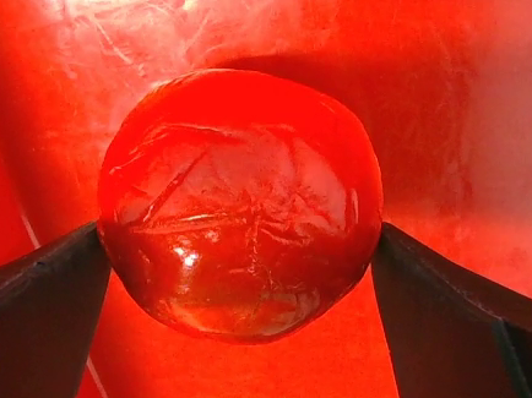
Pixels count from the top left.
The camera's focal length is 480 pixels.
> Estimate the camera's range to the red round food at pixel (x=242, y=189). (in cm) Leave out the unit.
11.3
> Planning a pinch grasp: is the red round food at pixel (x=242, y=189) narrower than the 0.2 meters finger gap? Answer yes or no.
Yes
